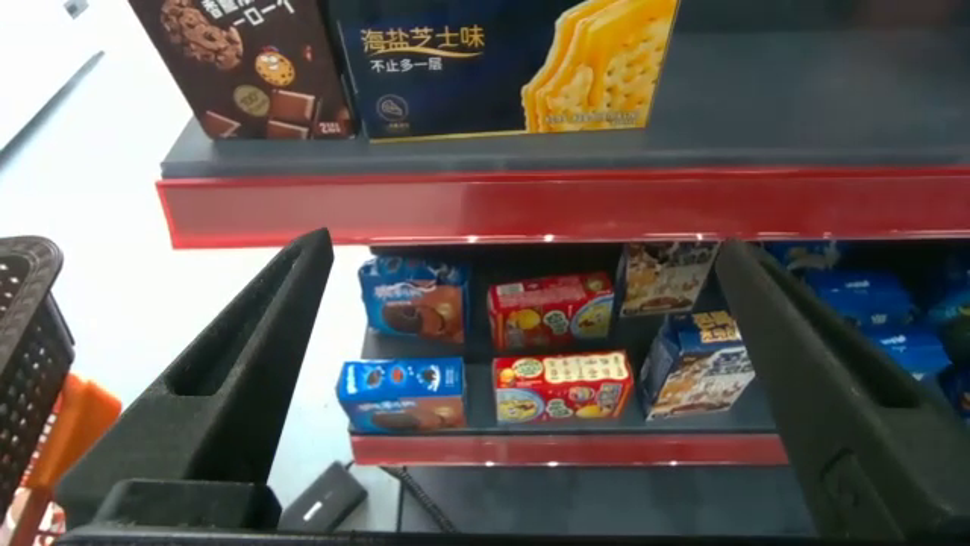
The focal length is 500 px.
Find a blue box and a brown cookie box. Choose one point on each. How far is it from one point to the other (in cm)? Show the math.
Blue box: pixel (399, 395), depth ≈ 48.1 cm
Brown cookie box: pixel (244, 47), depth ≈ 21.9 cm
Gap across the image ≈ 21.4 cm
Depth gap = 48.1 - 21.9 = 26.2 cm
Distance = sqrt(gap across the image^2 + depth gap^2) = sqrt(21.4^2 + 26.2^2) = 33.8 cm
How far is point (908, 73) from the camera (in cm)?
28.4
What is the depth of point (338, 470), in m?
0.931
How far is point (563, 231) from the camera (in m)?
0.256
